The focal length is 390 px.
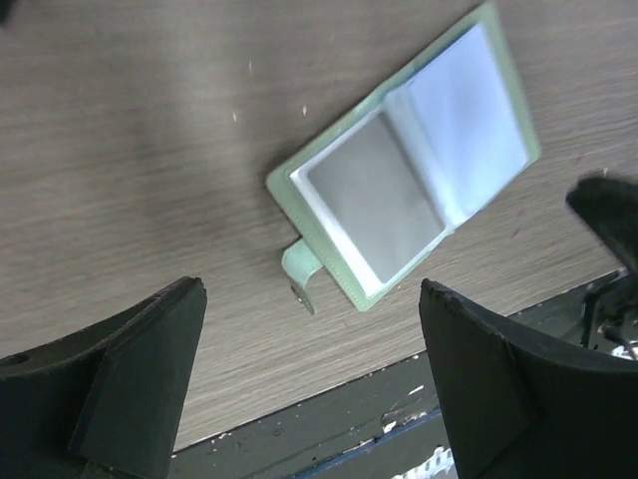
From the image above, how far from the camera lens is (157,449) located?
0.104 meters

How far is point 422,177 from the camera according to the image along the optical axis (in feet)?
0.727

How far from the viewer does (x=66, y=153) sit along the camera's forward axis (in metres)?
0.157

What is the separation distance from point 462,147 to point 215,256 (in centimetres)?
15.1

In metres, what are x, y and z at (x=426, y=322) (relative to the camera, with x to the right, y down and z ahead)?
(0.038, 0.029, 0.140)

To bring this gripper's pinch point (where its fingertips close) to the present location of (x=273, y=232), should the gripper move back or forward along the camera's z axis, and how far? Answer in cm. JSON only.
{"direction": "forward", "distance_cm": 5.4}

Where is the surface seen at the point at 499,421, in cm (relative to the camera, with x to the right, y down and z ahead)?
(3.9, 3.9, 8.5)

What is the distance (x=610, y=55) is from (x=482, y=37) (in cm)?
11.7

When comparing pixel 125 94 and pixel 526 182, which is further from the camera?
pixel 526 182

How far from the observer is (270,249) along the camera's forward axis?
20.7 cm

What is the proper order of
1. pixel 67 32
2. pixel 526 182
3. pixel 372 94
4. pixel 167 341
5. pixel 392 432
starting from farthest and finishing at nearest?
pixel 392 432, pixel 526 182, pixel 372 94, pixel 67 32, pixel 167 341

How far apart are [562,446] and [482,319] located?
0.036 meters

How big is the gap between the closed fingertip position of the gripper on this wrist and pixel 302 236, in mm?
66

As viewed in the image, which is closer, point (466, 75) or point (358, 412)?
point (466, 75)

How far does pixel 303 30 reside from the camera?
0.588ft

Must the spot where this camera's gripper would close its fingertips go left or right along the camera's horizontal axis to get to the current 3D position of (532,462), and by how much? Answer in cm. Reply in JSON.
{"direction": "right", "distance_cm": 4.5}

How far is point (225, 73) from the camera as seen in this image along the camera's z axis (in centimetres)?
17.2

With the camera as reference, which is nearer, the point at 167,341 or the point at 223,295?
the point at 167,341

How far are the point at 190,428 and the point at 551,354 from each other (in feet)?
0.675

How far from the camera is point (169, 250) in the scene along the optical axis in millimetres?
186

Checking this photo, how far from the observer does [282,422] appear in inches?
9.67

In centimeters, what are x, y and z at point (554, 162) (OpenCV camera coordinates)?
(16.6, -5.6, 27.4)

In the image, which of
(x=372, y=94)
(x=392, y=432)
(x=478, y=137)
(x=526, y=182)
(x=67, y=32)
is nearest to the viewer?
(x=67, y=32)

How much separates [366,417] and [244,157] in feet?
0.653

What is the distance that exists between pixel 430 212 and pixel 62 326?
19.9 centimetres

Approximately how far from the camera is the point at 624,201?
3.97 inches

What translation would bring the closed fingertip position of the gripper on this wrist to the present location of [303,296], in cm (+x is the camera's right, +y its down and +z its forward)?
(-0.6, 1.3, 7.2)
